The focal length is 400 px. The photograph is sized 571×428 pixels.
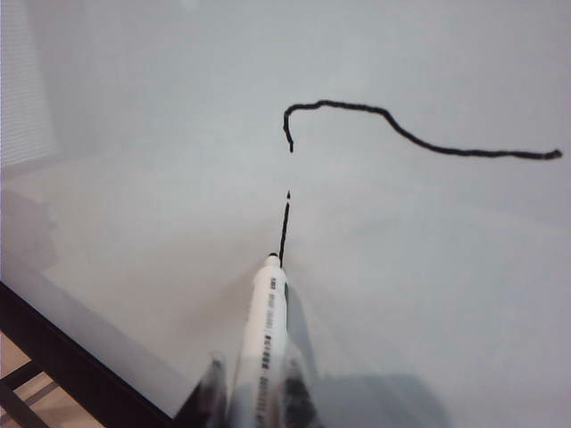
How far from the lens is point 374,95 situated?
137 millimetres

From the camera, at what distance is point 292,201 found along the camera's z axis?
176 millimetres

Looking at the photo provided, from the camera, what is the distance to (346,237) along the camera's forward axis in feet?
0.545

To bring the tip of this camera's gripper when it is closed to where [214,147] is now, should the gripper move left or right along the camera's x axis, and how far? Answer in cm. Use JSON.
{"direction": "left", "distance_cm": 2.7}

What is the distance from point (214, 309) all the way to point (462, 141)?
174mm

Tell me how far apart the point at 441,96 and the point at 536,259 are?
2.30 inches

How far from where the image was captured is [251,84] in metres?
0.165

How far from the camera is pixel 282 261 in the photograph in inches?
7.63

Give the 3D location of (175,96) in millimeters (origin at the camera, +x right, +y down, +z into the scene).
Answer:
(-55, -55, 194)

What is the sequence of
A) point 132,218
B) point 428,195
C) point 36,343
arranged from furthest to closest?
point 36,343 > point 132,218 > point 428,195

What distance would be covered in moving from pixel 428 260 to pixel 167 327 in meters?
0.208

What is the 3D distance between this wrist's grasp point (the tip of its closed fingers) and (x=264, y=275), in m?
0.060

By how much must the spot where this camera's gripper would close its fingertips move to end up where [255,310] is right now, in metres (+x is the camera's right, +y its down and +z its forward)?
(-0.003, -0.005, 0.038)

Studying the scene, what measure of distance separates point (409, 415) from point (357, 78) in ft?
0.479

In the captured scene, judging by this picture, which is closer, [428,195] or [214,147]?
[428,195]

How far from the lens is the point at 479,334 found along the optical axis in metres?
0.147

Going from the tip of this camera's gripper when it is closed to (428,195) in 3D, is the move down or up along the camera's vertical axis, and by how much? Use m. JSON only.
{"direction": "up", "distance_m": 0.043}

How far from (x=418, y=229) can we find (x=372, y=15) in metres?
0.073

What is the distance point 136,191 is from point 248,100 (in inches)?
4.46

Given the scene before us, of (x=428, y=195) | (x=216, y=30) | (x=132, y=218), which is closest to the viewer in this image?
(x=428, y=195)

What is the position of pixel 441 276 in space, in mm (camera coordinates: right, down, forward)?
(54, 23, 147)

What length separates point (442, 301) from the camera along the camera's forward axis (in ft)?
0.495

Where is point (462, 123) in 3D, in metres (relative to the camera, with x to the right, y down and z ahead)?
(0.052, -0.027, 0.124)

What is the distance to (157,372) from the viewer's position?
0.328 metres

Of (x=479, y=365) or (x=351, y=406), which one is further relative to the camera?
(x=351, y=406)

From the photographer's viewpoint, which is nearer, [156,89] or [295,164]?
[295,164]

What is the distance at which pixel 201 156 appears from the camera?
0.199m
